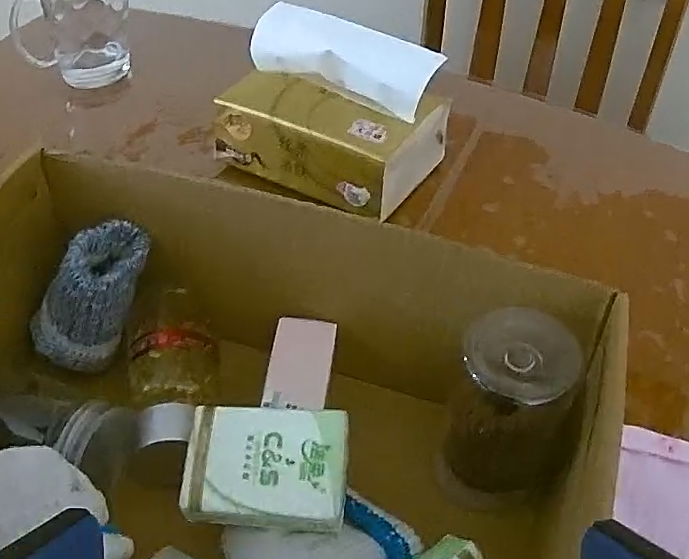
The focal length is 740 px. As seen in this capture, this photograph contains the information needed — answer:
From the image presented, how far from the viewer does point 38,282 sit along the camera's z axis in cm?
37.5

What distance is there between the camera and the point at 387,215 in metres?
0.473

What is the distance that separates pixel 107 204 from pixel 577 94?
883mm

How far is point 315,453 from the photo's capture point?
28.3 centimetres

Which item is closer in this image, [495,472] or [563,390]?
[563,390]

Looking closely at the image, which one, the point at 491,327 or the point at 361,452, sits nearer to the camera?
the point at 491,327

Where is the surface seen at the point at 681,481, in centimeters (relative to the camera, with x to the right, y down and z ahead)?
(17.4, 10.1, 34.4)

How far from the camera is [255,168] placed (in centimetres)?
49.8

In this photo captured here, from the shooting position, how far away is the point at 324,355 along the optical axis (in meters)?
0.345

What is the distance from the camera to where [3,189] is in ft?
1.073

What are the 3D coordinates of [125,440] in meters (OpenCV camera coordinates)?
(-0.096, 0.069, 0.309)

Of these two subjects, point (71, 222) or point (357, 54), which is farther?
point (357, 54)

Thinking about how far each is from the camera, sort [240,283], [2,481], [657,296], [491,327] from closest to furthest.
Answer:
[2,481] < [491,327] < [240,283] < [657,296]

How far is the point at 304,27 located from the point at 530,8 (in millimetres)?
661

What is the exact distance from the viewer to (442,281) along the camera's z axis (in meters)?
0.317

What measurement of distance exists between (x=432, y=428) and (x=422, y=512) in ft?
0.156

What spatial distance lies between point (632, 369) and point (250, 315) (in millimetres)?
216

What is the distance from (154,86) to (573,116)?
352mm

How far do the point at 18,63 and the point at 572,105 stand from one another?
2.580 feet

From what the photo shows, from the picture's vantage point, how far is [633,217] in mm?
503

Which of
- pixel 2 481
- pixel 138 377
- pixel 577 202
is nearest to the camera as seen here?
pixel 2 481

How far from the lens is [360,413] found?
0.368m

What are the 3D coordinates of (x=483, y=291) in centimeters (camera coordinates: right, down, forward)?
(5.9, 0.5, 31.3)
